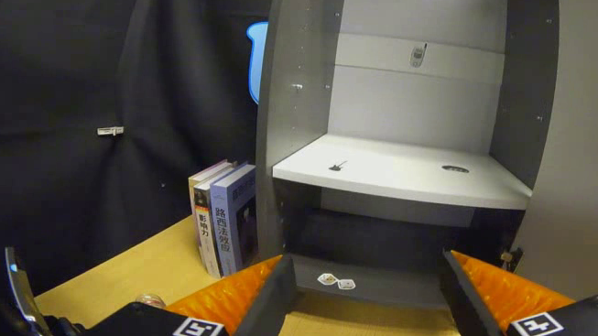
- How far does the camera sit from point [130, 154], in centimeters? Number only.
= 102
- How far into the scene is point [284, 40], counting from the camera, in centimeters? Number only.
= 34
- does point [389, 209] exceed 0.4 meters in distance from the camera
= yes
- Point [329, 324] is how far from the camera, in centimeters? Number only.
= 48
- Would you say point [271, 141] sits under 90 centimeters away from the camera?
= yes
